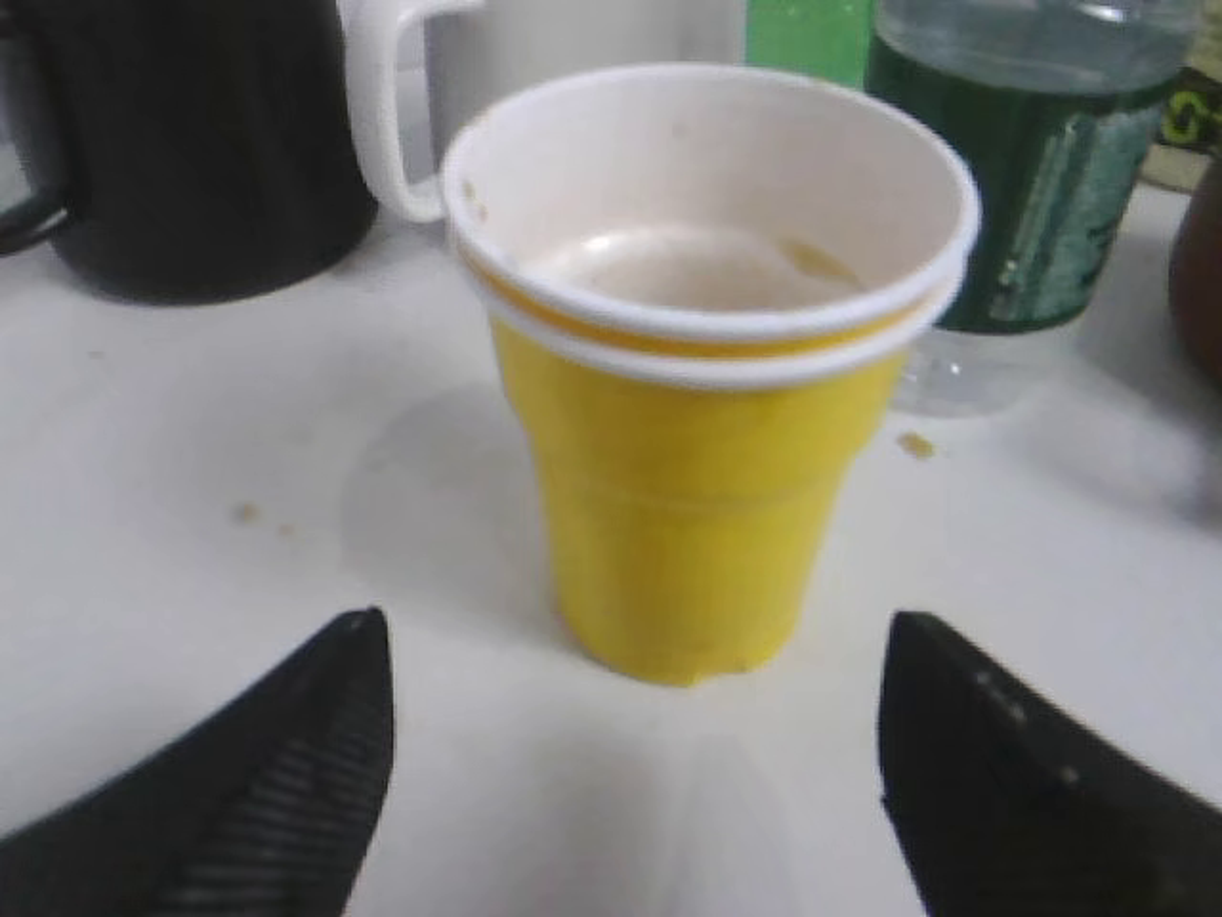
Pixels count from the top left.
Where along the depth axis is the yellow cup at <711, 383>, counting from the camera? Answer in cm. Its depth is about 10.8 centimetres.
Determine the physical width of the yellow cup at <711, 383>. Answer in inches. Probably around 2.4 inches.
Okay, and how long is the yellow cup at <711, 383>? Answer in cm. Roughly 8.7 centimetres at its longest.
